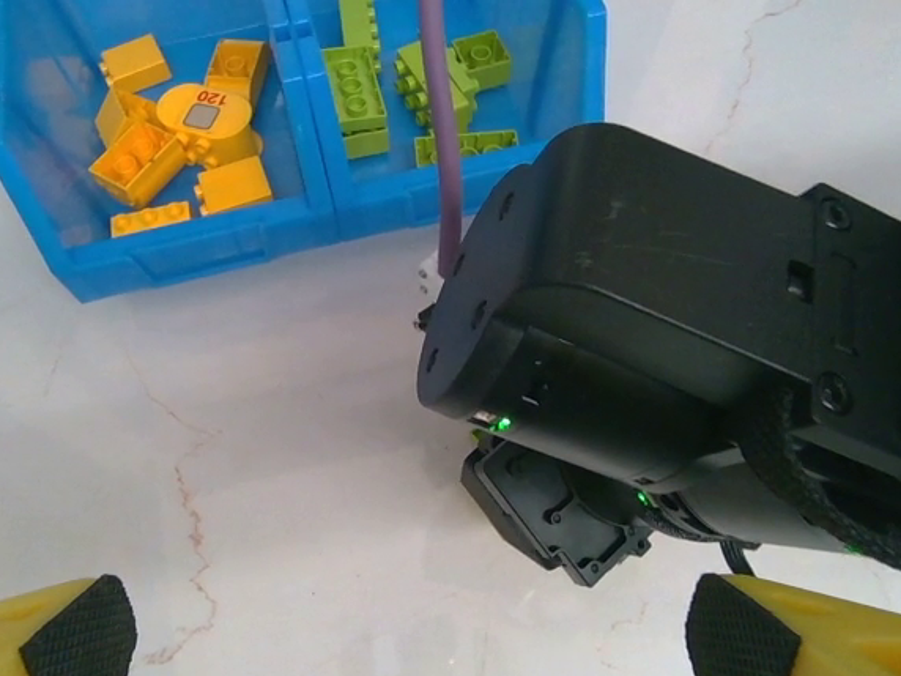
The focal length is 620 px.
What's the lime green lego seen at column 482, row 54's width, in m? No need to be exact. 0.03 m
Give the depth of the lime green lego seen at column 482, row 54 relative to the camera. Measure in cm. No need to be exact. 42 cm
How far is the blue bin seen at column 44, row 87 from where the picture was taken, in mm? 342 mm
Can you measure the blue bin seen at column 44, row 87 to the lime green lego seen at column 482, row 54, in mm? 271 mm
